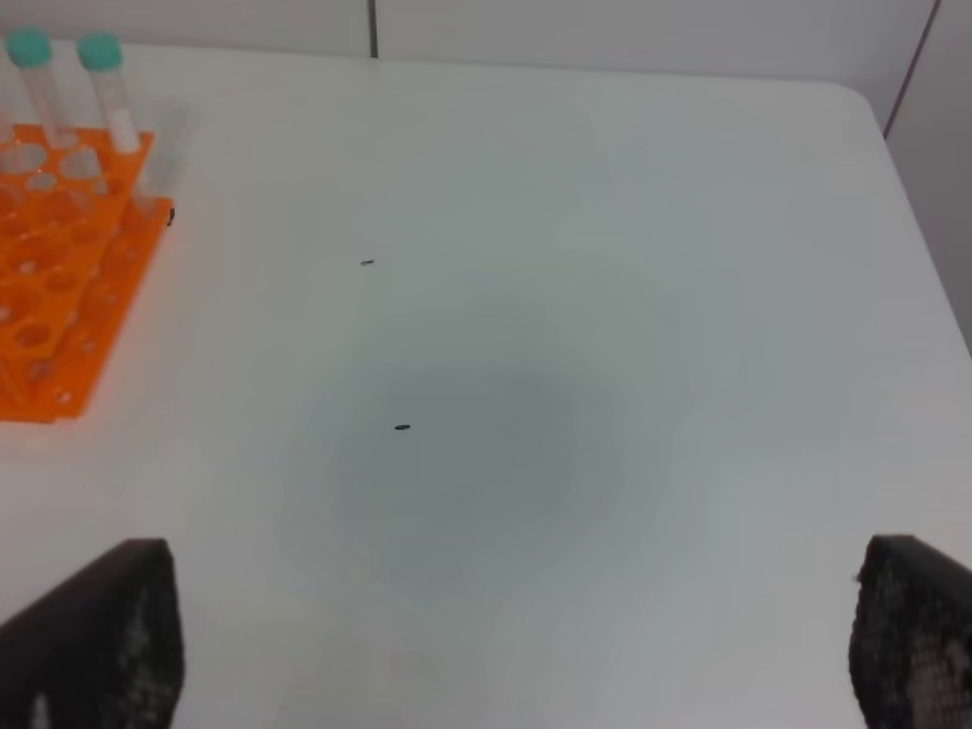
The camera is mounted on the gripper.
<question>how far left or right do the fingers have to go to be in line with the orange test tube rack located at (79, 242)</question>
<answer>left by 20 cm</answer>
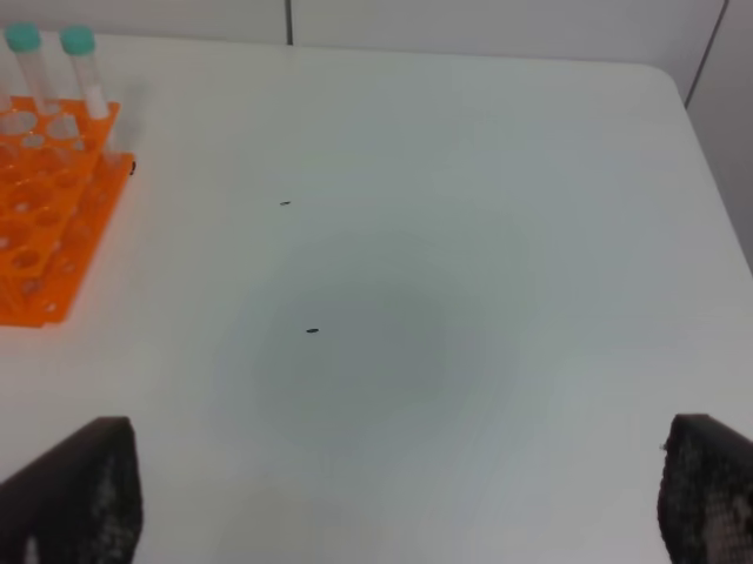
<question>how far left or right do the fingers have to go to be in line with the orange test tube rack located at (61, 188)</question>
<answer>left by 20 cm</answer>
